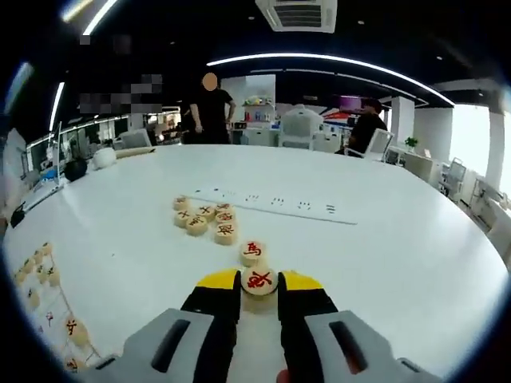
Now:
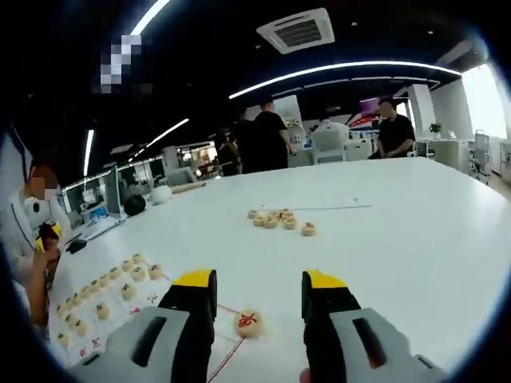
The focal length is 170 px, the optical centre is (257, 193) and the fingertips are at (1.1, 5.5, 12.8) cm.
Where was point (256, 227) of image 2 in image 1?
[176, 227]
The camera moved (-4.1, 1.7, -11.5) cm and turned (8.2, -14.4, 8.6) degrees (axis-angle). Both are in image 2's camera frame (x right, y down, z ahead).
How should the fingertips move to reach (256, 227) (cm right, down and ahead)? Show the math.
Match in image 1: (176, 227)
Lens distortion: small
Corrected for the turn = (176, 227) rotated by (-8.2, 14.4, -8.6) degrees = (229, 258)
Parallax in y = 258 − 227 = 31 px
Pixels from centre = 258 − 193 = 65 px
Depth = (focal length × move down − pixels from centre × move ahead) ÷ parallax = (170 × 1.7 − 65 × (-11.5)) ÷ 31 = (289 − (-747.5)) ÷ 31 = 1036.5 ÷ 31 = 33.4 cm
Right of the camera = (x − centre x) × depth ÷ focal length = (256 − 257) × 33.4 ÷ 170 = -0.2 cm
Down from the camera = (y − centre y) × depth ÷ focal length = (227 − 193) × 33.4 ÷ 170 = 6.7 cm
Offset = (right, down, depth) − fingertips = (-0.2, 6.7, 33.4) − (1.1, 5.5, 12.8) = (-1.3, 1.2, 20.6) cm
Between the fingers? no
